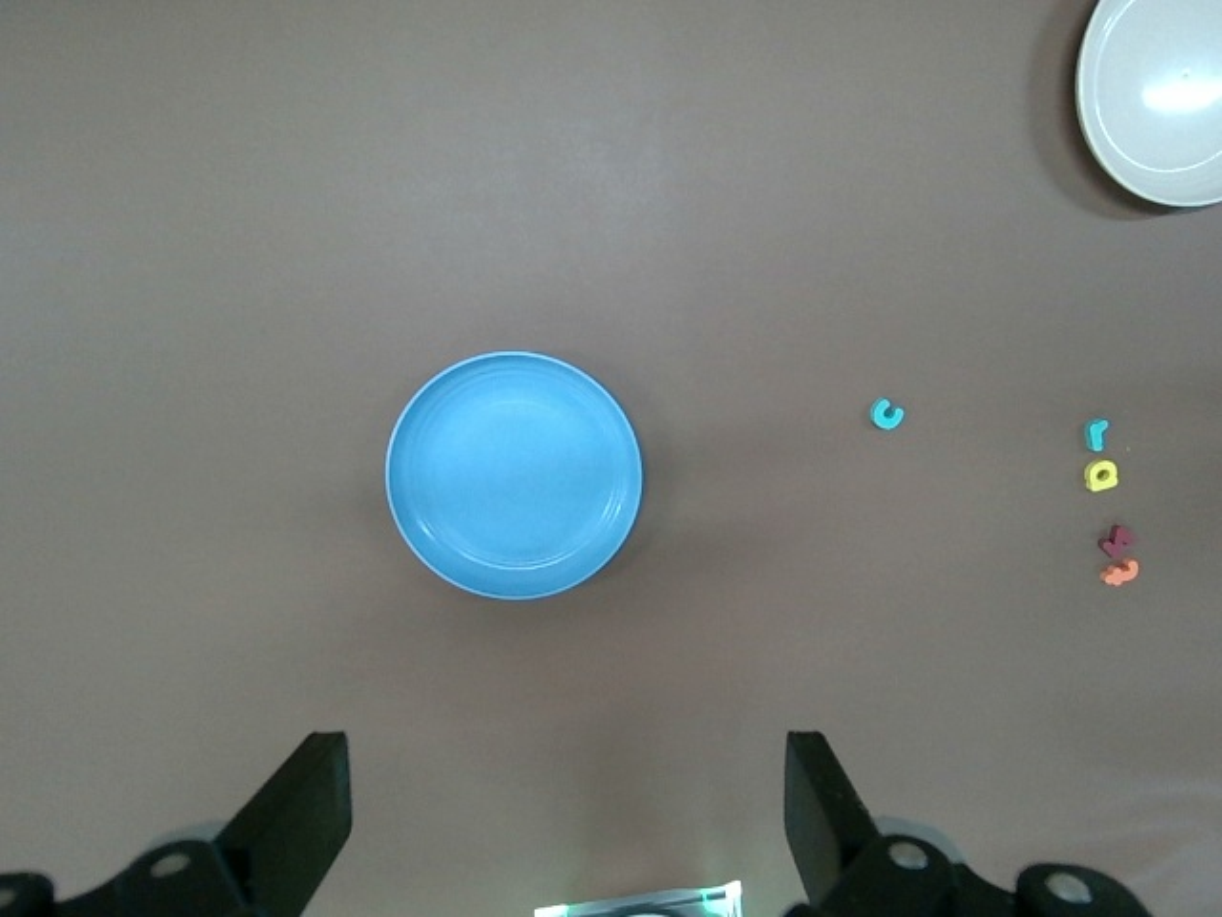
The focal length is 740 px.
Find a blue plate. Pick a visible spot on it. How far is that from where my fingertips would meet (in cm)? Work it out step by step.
Where the fingertips would meet: at (570, 746), depth ≈ 16.4 cm
Blue plate: at (512, 476), depth ≈ 59.8 cm
Forward = object depth − fingertip depth = 59.8 − 16.4 = 43.4 cm
Right of the fingertips ≈ -7.4 cm
Down from the fingertips ≈ -5.4 cm
Straight-line distance = √(forward² + right² + down²) = √(43.4² + (-7.4)² + (-5.4)²) = 44.4 cm
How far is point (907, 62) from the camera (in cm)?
54.7
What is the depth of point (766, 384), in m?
0.60
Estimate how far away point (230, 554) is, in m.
0.60
